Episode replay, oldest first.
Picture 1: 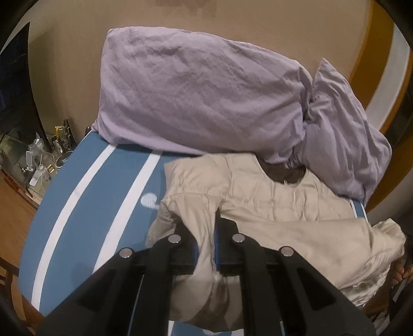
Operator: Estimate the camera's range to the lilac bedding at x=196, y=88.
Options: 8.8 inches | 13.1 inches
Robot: 13.1 inches
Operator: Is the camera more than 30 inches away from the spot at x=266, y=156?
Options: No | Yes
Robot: No
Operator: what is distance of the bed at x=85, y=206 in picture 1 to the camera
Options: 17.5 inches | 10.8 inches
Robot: 10.8 inches
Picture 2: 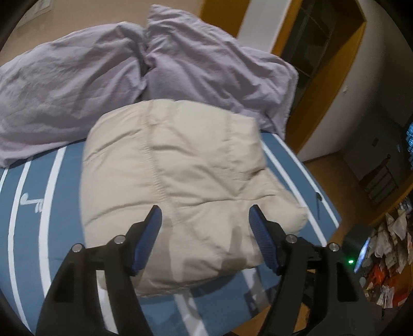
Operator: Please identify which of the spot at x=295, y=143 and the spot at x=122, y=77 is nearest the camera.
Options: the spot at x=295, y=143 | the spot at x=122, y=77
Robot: the spot at x=122, y=77
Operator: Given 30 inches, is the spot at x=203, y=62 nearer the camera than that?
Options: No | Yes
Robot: Yes
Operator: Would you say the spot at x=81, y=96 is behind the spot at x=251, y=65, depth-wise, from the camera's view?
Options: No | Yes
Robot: No
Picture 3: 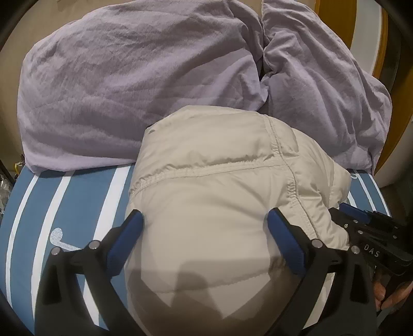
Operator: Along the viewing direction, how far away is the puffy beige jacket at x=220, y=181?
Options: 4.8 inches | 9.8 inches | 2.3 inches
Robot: 4.8 inches
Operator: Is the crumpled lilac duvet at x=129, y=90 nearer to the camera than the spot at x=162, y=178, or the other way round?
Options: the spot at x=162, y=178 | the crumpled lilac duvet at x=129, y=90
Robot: the spot at x=162, y=178
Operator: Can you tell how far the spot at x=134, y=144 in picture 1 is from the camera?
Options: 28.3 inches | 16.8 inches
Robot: 16.8 inches
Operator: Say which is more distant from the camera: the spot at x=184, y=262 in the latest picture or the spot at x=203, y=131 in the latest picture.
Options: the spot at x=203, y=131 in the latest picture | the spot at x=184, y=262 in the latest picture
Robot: the spot at x=203, y=131 in the latest picture
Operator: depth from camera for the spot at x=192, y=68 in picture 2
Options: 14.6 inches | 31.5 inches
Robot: 14.6 inches
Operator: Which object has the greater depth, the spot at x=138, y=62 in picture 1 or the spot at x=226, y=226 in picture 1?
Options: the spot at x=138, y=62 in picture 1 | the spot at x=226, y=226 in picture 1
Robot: the spot at x=138, y=62 in picture 1
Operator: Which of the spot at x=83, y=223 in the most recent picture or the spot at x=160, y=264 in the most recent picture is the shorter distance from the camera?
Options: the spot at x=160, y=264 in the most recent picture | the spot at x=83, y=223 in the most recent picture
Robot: the spot at x=160, y=264 in the most recent picture
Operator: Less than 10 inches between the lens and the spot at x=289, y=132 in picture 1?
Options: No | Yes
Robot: No
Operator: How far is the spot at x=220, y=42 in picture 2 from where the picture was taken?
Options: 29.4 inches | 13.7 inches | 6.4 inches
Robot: 13.7 inches
